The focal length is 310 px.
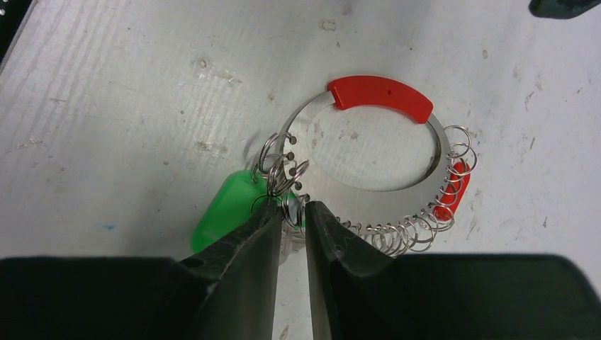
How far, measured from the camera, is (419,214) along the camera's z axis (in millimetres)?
207

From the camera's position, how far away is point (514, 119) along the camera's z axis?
26.3 cm

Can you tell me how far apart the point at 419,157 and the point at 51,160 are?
20.2 cm

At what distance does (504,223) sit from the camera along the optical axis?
27.5cm

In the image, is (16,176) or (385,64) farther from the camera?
(385,64)

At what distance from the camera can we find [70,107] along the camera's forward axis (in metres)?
0.116

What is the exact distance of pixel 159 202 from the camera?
135 mm

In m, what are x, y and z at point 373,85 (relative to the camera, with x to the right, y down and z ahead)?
(0.044, -0.049, 0.179)

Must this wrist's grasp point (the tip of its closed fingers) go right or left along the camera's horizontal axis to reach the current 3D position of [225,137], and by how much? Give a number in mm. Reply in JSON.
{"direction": "left", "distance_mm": 32}

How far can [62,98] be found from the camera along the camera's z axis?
114 millimetres

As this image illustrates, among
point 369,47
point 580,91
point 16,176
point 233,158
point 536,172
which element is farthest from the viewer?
point 580,91

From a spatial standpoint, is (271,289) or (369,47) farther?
(369,47)

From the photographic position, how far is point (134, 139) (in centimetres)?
12.8

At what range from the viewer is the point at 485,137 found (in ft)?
0.807

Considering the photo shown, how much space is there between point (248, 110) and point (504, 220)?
25.6 centimetres

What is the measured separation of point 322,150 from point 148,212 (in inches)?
3.64

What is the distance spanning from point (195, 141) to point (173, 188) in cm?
2.3

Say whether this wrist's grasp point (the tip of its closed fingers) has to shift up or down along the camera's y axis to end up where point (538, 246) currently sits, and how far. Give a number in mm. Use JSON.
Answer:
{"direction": "down", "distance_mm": 61}

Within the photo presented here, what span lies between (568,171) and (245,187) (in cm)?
36.0

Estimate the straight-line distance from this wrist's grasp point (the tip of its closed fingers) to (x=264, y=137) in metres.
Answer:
0.038

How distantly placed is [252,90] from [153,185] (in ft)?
0.207

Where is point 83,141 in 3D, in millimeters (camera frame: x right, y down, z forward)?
(-84, -11, 119)

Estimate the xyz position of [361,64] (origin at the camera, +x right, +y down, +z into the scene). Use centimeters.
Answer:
(3.6, -6.1, 17.8)

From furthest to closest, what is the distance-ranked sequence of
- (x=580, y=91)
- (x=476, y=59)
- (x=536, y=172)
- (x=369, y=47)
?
(x=580, y=91)
(x=536, y=172)
(x=476, y=59)
(x=369, y=47)

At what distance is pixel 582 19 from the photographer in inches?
11.85

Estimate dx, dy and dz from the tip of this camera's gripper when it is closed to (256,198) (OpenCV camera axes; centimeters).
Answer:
(-1.8, -0.4, 0.3)
